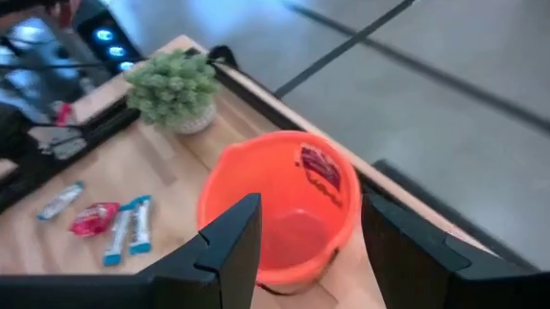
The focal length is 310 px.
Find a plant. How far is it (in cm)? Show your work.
Pixel: (173, 83)
Opposite edges: (127, 104), (214, 72)
Span in pixels = sqrt((214 - 127)**2 + (104 - 72)**2) = 93 px
Real span ~ 15.1 cm
Depth = focal length * real span / span in pixels = 310 * 15.1 / 93 = 50.3 cm
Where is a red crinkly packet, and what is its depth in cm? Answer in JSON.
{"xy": [92, 223], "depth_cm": 49.0}
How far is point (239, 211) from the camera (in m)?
0.088
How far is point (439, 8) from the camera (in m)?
2.009
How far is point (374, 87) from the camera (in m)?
1.709
